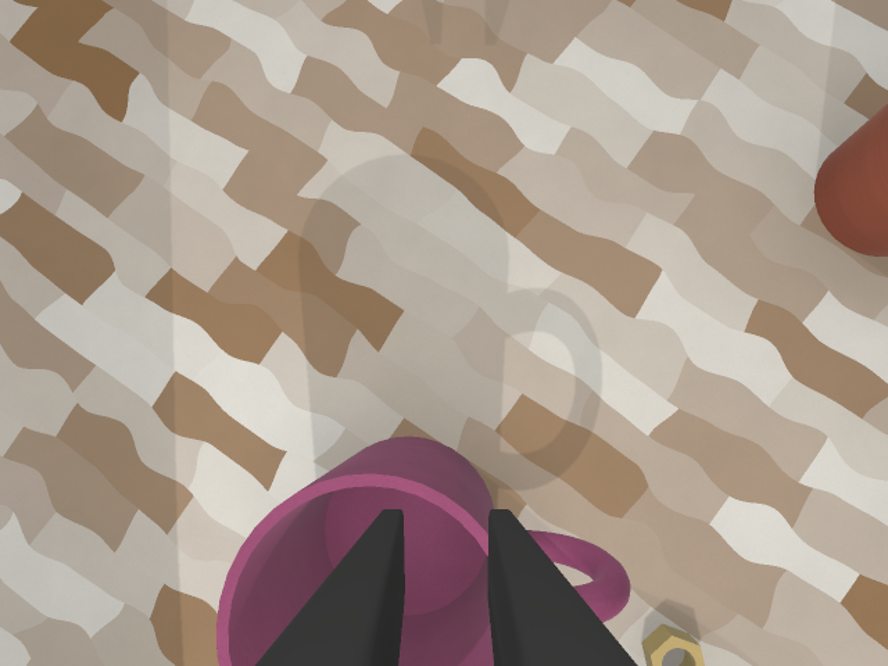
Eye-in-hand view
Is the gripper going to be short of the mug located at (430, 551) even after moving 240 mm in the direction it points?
no
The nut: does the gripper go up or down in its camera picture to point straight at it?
down
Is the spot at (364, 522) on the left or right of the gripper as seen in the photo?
left
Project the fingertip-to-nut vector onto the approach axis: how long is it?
92 mm
